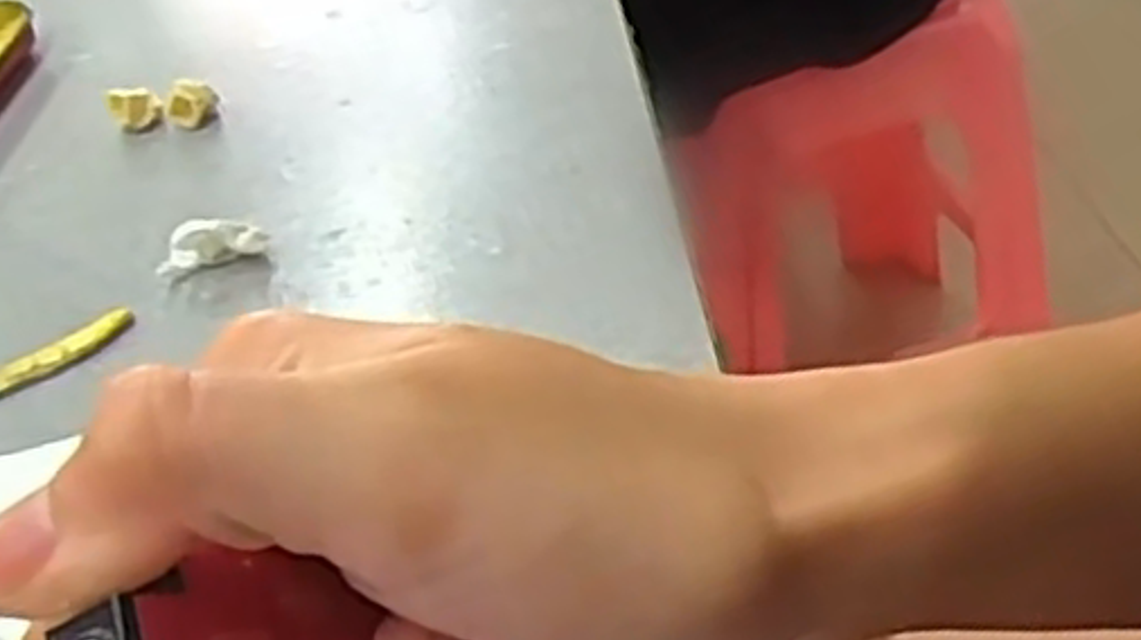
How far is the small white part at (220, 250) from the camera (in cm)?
37.0
